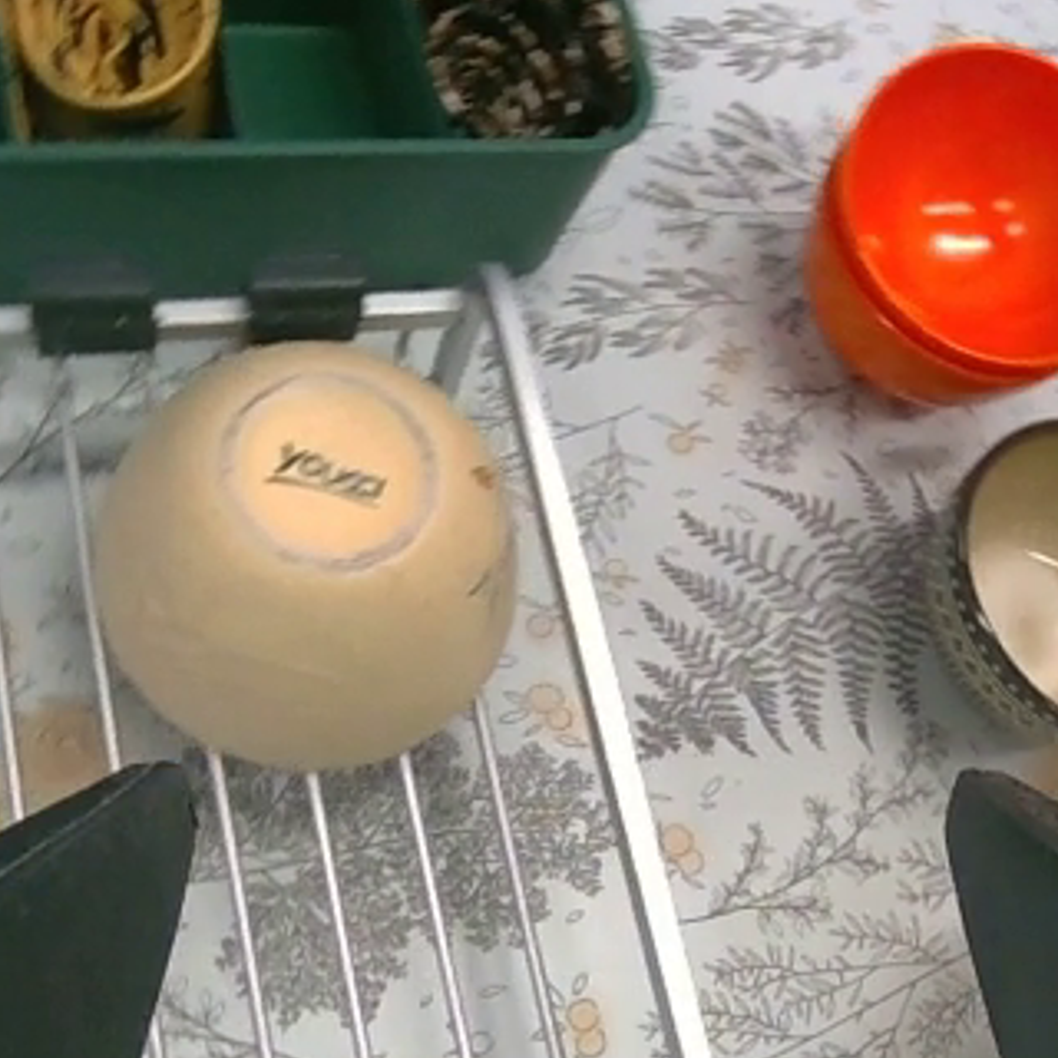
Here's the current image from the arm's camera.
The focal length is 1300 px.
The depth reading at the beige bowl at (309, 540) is 0.282 m.
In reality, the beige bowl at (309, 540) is 0.099 m wide.
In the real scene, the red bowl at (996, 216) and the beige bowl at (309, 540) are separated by 0.297 m, point to point.
